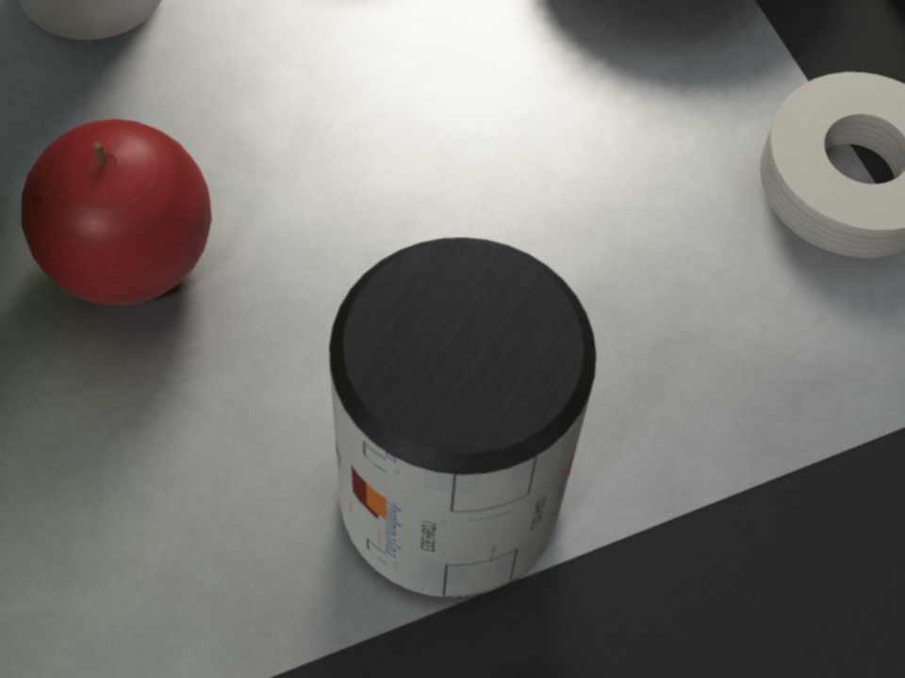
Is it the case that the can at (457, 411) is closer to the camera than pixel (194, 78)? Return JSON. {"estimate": true}
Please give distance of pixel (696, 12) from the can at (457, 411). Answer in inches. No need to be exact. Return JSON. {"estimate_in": 11}
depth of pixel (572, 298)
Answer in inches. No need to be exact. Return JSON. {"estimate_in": 17}
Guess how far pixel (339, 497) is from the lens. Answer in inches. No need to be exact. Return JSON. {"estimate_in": 19}
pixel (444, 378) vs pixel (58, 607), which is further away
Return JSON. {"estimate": "pixel (58, 607)"}
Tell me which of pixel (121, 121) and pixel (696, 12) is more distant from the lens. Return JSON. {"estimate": "pixel (696, 12)"}
